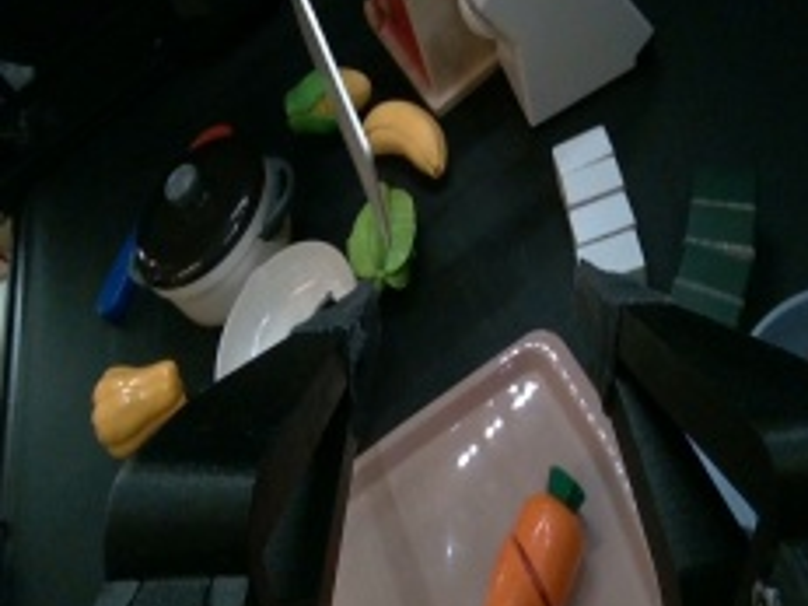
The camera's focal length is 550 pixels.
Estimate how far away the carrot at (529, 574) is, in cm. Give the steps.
True span ≈ 3.6 cm
Endpoints: (497, 558), (568, 594)
Apparent span = √((568 - 497)² + (594 - 558)²) = 80 px
Distance = focal length · true span / apparent span = 550 · 3.6 / 80 = 24.8 cm
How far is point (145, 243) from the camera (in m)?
0.42
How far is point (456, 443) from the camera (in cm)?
34.0
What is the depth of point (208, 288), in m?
0.41
